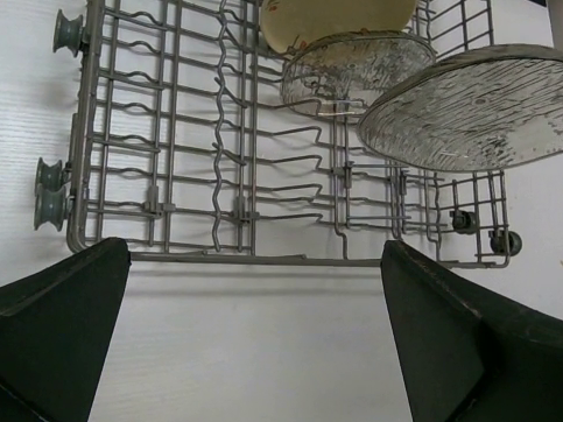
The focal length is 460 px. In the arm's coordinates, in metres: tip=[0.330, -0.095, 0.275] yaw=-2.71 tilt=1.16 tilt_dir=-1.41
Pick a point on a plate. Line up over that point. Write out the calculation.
Plate: at (495, 106)
Where the gripper would land: (93, 272)
Error right in the image ≈ 0.185 m
Error up in the image ≈ 0.100 m
Image right, in the arm's axes = (cos(yaw), sin(yaw)) = (cos(-2.71), sin(-2.71)) = (-0.908, -0.418)
Image up, in the arm's axes = (-sin(yaw), cos(yaw)) = (0.418, -0.908)
Move = error right * image right + error up * image up = 0.185 * (-0.908, -0.418) + 0.100 * (0.418, -0.908) = (-0.126, -0.168) m
Goal = tip + move = (0.330, -0.095) + (-0.126, -0.168) = (0.204, -0.263) m
Distance to move = sqrt((-0.126)^2 + (-0.168)^2) = 0.210 m
Lined up already (within 0.02 m)? 0.210 >= 0.02, so no
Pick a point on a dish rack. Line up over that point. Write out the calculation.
Dish rack: at (190, 164)
Where the gripper would land: (93, 272)
Error right in the image ≈ 0.078 m
Error up in the image ≈ 0.102 m
Image right, in the arm's axes = (cos(yaw), sin(yaw)) = (cos(-2.71), sin(-2.71)) = (-0.908, -0.418)
Image up, in the arm's axes = (-sin(yaw), cos(yaw)) = (0.418, -0.908)
Move = error right * image right + error up * image up = 0.078 * (-0.908, -0.418) + 0.102 * (0.418, -0.908) = (-0.028, -0.125) m
Goal = tip + move = (0.330, -0.095) + (-0.028, -0.125) = (0.302, -0.220) m
Distance to move = sqrt((-0.028)^2 + (-0.125)^2) = 0.128 m
Lined up already (within 0.02 m)? 0.128 >= 0.02, so no
